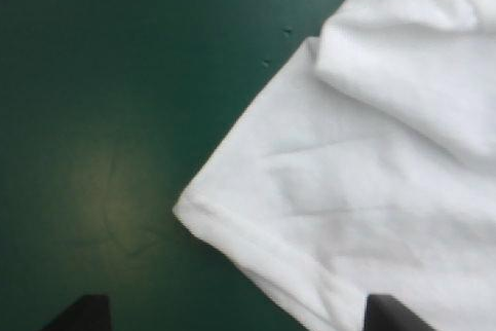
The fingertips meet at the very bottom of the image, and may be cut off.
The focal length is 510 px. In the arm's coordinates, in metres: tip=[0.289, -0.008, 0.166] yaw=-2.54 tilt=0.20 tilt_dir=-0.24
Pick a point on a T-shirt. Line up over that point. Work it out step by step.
T-shirt: at (395, 166)
Going straight down, the gripper lands at: (266, 227)
Offset right in the picture ≈ 0.049 m
Offset up in the picture ≈ 0.024 m
Picture right, in the arm's axes = (cos(yaw), sin(yaw)) = (cos(-2.54), sin(-2.54)) = (-0.824, -0.566)
Picture up, in the arm's axes = (-sin(yaw), cos(yaw)) = (0.566, -0.824)
Move = offset right × picture right + offset up × picture up = 0.049 × (-0.824, -0.566) + 0.024 × (0.566, -0.824) = (-0.027, -0.048) m
Target = tip + move = (0.289, -0.008) + (-0.027, -0.048) = (0.262, -0.056) m
Length of the move = √((-0.027)² + (-0.048)²) = 0.055 m
Lined up before moving (within 0.02 m)? 0.055 ≥ 0.02, so no
